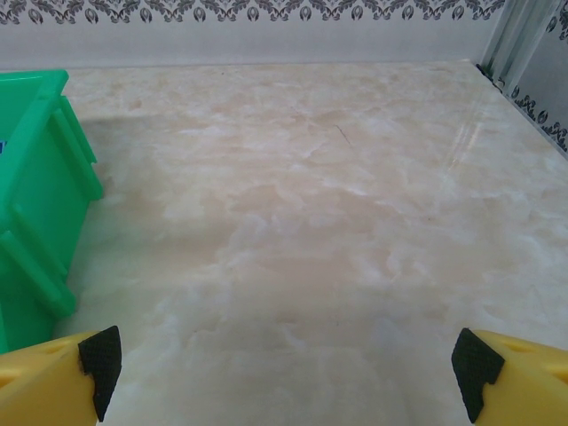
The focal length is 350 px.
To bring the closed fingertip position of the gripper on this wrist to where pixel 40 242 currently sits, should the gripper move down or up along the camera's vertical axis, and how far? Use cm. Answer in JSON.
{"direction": "up", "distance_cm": 2.4}

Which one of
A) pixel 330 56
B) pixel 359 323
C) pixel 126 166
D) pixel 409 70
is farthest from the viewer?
pixel 330 56

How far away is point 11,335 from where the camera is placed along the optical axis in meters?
0.139

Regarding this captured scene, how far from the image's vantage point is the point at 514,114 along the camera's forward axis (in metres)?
0.333

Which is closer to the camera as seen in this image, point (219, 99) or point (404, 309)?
point (404, 309)

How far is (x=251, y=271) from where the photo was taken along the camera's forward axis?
0.208m

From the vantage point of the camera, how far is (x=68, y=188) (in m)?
0.211

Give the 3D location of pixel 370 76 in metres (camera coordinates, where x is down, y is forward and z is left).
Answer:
(-0.154, 0.382, -0.095)

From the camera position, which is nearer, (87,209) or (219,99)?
(87,209)

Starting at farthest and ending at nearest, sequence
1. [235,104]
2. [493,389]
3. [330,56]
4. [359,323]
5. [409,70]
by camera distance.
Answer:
[330,56]
[409,70]
[235,104]
[359,323]
[493,389]

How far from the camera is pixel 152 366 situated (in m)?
0.169

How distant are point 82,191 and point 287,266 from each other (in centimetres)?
14.7

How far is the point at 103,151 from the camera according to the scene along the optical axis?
0.285 m

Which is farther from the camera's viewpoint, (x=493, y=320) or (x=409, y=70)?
(x=409, y=70)

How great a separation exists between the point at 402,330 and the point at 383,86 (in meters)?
0.273

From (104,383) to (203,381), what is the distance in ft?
0.280

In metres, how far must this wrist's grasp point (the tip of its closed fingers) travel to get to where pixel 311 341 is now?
0.092

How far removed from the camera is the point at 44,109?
18.2 cm

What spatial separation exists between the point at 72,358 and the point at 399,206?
0.217m

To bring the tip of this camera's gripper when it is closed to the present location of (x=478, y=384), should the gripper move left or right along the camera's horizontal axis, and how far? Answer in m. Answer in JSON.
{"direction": "right", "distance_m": 0.046}

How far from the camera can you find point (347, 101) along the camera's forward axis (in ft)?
1.128

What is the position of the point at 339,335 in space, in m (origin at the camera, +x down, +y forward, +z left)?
(0.062, 0.182, -0.029)

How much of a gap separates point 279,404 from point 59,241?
5.82 inches

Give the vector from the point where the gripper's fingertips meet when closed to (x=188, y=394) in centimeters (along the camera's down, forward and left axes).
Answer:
(4.7, 6.8, 4.5)

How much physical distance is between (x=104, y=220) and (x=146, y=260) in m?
0.049

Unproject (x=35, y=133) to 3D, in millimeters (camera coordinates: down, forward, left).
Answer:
(-41, 169, 122)

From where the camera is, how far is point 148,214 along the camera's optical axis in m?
0.238
